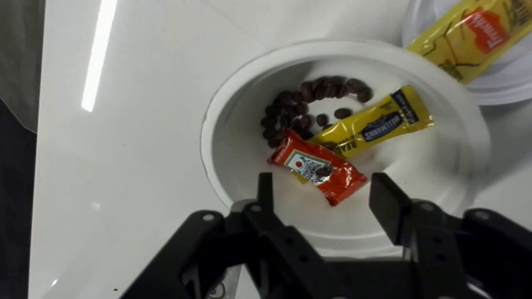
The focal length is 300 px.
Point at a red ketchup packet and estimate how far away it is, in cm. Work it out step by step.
Location: (300, 155)
Edge pixels: (281, 143), (353, 193)
Size in the image = √((353 − 281)² + (193 − 143)²) = 88 px
Actual size ≈ 6.3 cm
Depth = focal length × actual size ÷ size in the image = 300 × 6.3 ÷ 88 = 21.5 cm
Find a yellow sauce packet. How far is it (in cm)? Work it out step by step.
Location: (400, 116)
Edge pixels: (333, 150), (422, 103)
Size in the image = √((422 − 333)² + (150 − 103)²) = 101 px
Actual size ≈ 6.2 cm
Depth = focal length × actual size ÷ size in the image = 300 × 6.2 ÷ 101 = 18.4 cm
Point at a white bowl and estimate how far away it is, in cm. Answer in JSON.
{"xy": [433, 159], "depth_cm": 18.5}
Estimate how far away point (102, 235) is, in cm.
40.0
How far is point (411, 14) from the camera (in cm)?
15.1
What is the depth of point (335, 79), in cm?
18.7
